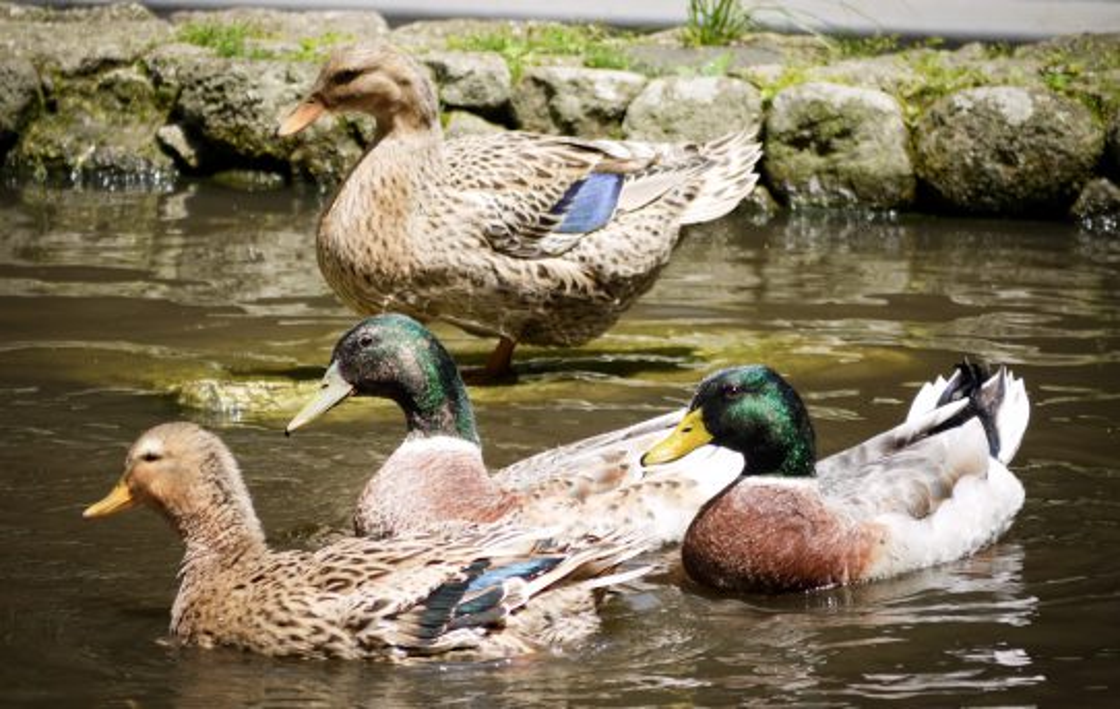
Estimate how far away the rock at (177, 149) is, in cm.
1418.0
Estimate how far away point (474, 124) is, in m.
13.312
